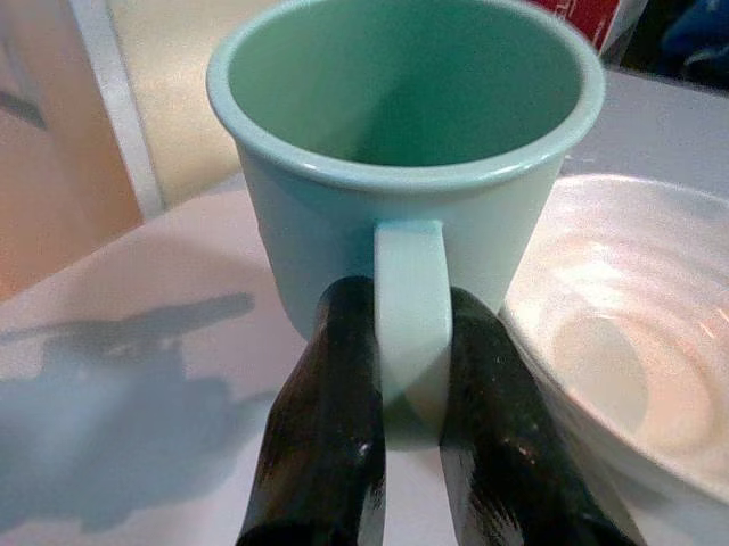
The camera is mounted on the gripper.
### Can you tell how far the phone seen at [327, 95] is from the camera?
phone not found

### what depth is pixel [429, 345] at
7.1 centimetres

### Depth comparison between the bowl seen at [616, 329] and pixel [349, 291]: which is farther?
the bowl seen at [616, 329]

